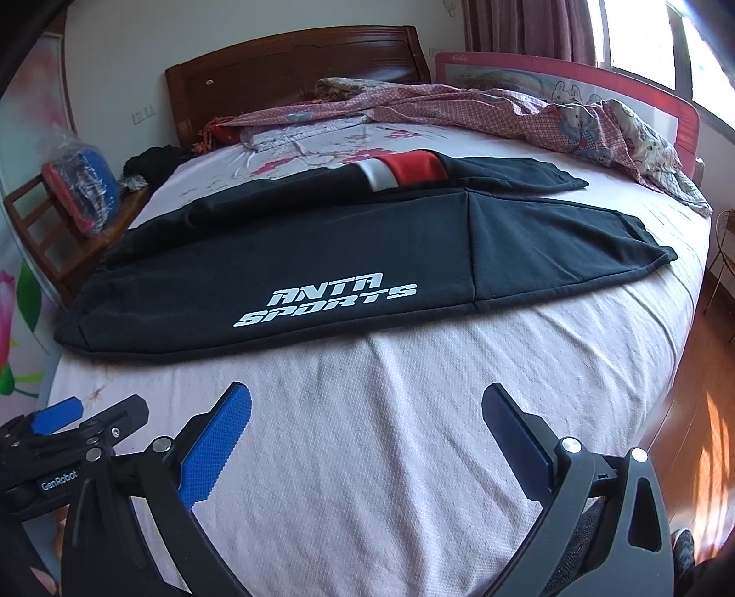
Need to know the nearer one: the spot at pixel (x=217, y=176) or the spot at pixel (x=565, y=197).
Answer:
spot at pixel (x=565, y=197)
the spot at pixel (x=361, y=88) vs the spot at pixel (x=328, y=358), which is further away
Answer:
spot at pixel (x=361, y=88)
The spot at pixel (x=217, y=317) — depth in cm?
Answer:
21.7
How long would a straight line from the spot at pixel (x=565, y=197) to the spot at pixel (x=450, y=466) be in cm?
Answer:
42.4
Where along the depth axis is the spot at pixel (x=505, y=519), counting from the camera in cm?
Answer:
10.5
Depth to the spot at pixel (x=450, y=466), please. Report lengths in cm.
Answer:
13.3
